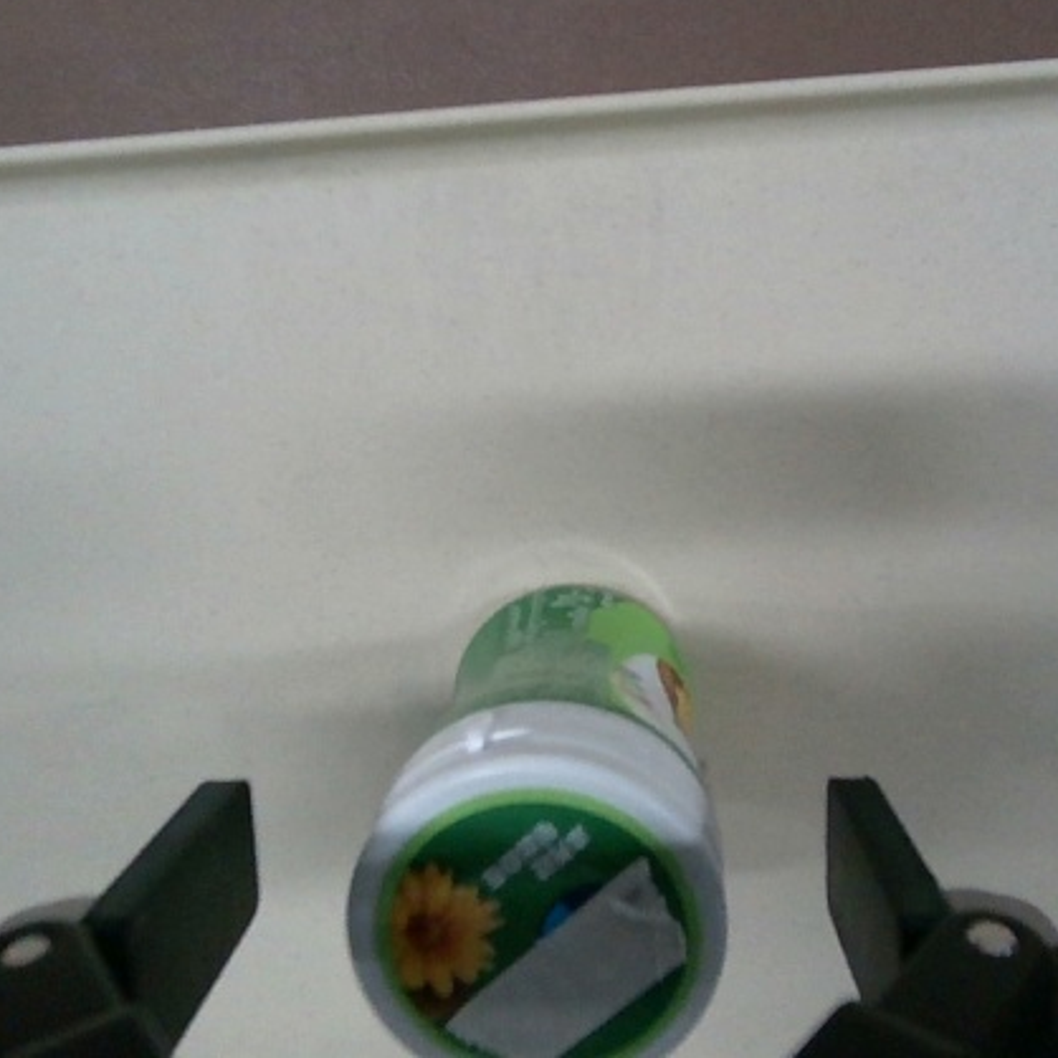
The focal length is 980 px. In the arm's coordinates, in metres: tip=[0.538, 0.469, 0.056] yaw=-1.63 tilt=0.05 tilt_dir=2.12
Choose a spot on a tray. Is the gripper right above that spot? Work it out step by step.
Tray: pixel (975, 393)
Going straight down, the gripper lands at: (545, 786)
Gap right in the image ≈ 0.086 m
Gap up in the image ≈ 0.055 m
Image right, in the arm's axes = (cos(yaw), sin(yaw)) = (cos(-1.63), sin(-1.63)) = (-0.059, -0.998)
Image up, in the arm's axes = (-sin(yaw), cos(yaw)) = (0.998, -0.059)
Move = gap right × image right + gap up × image up = 0.086 × (-0.059, -0.998) + 0.055 × (0.998, -0.059) = (0.050, -0.089) m
Goal = tip + move = (0.538, 0.469) + (0.050, -0.089) = (0.588, 0.380) m
Distance to move = √(0.050² + (-0.089)²) = 0.102 m
Lined up (within 0.02 m)? 0.102 ≥ 0.02, so no
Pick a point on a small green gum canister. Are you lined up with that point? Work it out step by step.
Small green gum canister: pixel (535, 899)
Going straight down, the gripper lands at: (545, 786)
Gap right in the image ≈ 0.001 m
Gap up in the image ≈ -0.006 m
Image right, in the arm's axes = (cos(yaw), sin(yaw)) = (cos(-1.63), sin(-1.63)) = (-0.059, -0.998)
Image up, in the arm's axes = (-sin(yaw), cos(yaw)) = (0.998, -0.059)
Move = gap right × image right + gap up × image up = 0.001 × (-0.059, -0.998) + (-0.006) × (0.998, -0.059) = (-0.006, -0.001) m
Goal = tip + move = (0.538, 0.469) + (-0.006, -0.001) = (0.532, 0.468) m
Distance to move = √((-0.006)² + (-0.001)²) = 0.006 m
Lined up (within 0.02 m)? 0.006 < 0.02, so yes
